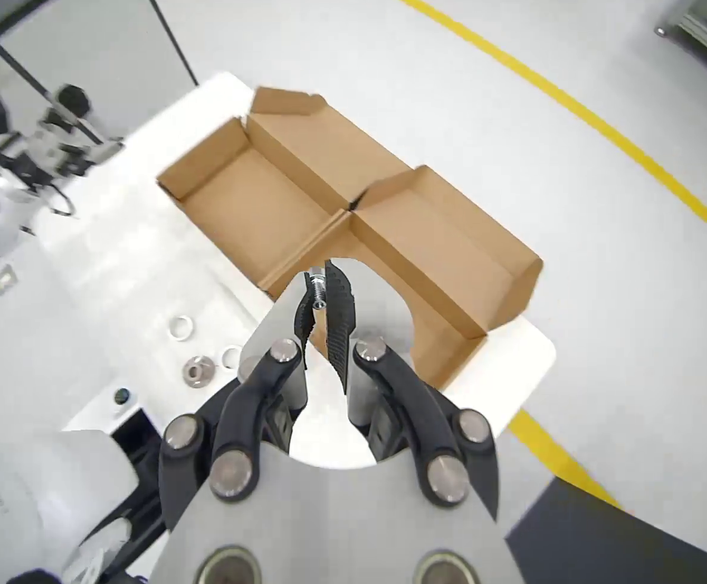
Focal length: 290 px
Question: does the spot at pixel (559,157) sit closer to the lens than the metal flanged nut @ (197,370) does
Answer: No.

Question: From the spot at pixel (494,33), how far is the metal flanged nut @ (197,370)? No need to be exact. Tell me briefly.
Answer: Best guess: 2330 millimeters.

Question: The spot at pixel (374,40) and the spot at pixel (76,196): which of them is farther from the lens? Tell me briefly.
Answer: The spot at pixel (374,40) sits farther back.

